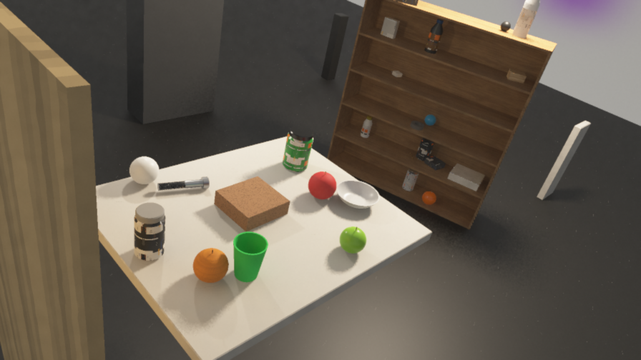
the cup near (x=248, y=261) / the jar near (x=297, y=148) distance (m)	0.48
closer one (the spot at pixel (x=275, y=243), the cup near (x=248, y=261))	cup near (x=248, y=261)
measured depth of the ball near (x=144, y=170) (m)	1.18
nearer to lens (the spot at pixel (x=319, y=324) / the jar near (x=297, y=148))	jar near (x=297, y=148)
